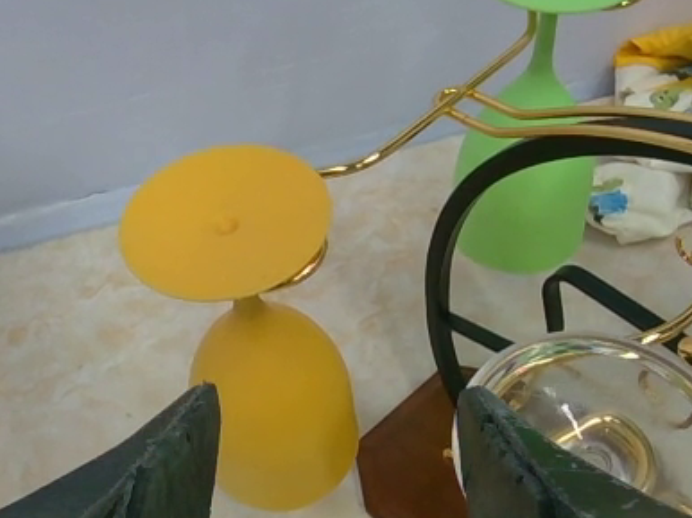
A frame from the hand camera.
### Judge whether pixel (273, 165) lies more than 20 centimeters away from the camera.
yes

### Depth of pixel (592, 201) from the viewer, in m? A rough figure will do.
~0.56 meters

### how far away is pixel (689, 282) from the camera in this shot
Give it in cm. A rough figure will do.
~55 centimeters

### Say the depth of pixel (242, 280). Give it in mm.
~225 millimeters

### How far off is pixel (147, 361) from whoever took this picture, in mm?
~499 millimeters

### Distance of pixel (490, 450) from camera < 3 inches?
no

